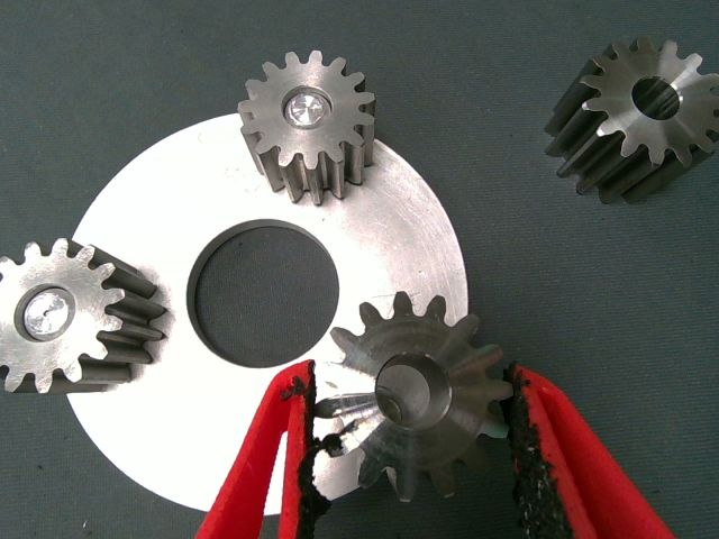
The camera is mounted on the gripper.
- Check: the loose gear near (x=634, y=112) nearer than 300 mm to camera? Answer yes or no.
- Yes
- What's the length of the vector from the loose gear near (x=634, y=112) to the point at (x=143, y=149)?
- The distance is about 176 mm.
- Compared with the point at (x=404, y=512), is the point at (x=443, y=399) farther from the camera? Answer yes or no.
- No
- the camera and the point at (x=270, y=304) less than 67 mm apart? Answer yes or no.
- No
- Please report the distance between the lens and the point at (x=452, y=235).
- Approximately 156 mm.
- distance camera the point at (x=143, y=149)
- Maybe 166 mm.
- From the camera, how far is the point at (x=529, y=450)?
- It's 77 mm away.
